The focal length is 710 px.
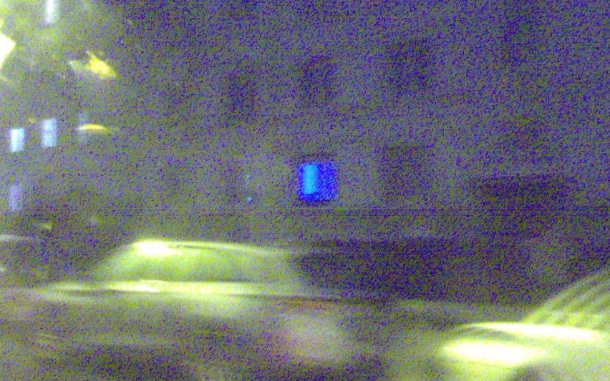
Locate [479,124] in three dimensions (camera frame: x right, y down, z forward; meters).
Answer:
(4.76, -1.75, 19.61)

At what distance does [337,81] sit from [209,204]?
23.1 feet

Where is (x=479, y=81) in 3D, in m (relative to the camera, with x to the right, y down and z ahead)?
(4.79, -2.89, 19.70)

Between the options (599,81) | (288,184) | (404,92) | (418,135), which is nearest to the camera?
(599,81)

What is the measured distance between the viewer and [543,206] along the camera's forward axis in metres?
18.7

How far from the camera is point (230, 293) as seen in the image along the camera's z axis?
6387 millimetres

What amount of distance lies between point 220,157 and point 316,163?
15.0ft

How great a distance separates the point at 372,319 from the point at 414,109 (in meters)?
14.9

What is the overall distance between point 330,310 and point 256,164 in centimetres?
1925

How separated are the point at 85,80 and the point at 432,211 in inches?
772

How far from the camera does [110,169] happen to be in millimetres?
31084

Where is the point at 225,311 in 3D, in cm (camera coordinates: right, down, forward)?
(-69, 103, 623)

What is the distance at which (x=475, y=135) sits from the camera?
19650 millimetres

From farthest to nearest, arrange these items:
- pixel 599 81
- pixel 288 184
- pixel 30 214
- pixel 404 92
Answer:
pixel 30 214, pixel 288 184, pixel 404 92, pixel 599 81

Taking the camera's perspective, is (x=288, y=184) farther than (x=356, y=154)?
Yes

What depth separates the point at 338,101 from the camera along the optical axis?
897 inches

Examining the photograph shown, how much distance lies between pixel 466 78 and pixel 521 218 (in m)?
4.04

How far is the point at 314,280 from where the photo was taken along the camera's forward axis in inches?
237

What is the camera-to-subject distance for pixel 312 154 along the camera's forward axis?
23321mm

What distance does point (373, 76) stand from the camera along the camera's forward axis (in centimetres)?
2195

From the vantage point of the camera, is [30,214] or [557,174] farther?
[30,214]

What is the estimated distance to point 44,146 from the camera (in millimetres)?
35566

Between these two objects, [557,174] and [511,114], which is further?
[511,114]
